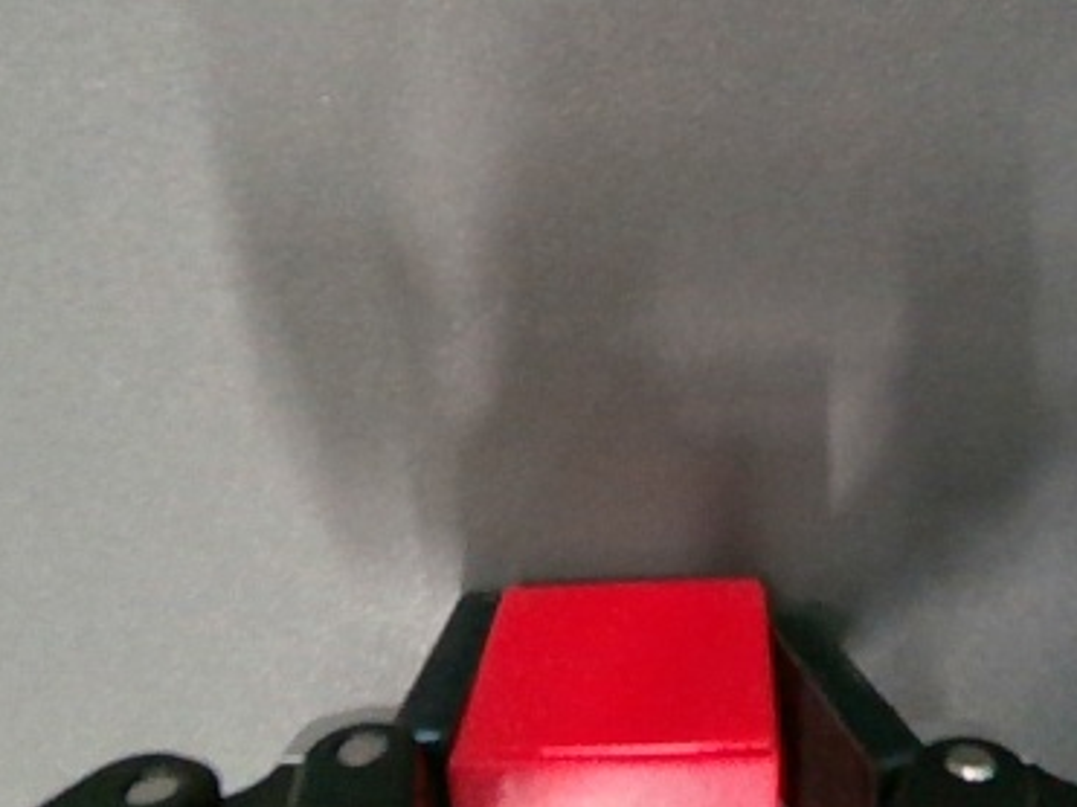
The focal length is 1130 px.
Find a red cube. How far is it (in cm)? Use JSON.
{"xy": [613, 767], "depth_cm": 11.3}
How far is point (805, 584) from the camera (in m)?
0.152
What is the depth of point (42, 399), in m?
0.144
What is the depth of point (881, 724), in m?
0.122
